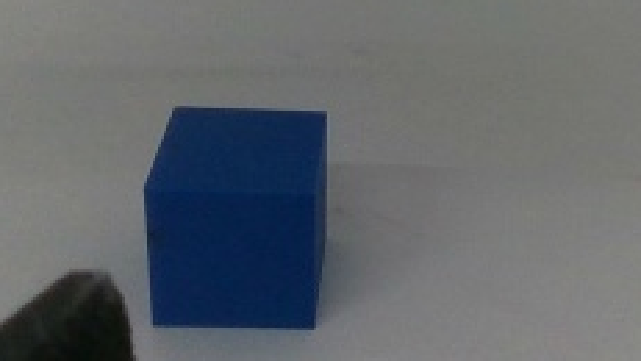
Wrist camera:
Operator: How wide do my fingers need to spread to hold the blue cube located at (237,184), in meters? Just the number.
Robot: 0.053
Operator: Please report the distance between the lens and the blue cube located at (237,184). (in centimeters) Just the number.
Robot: 37.3
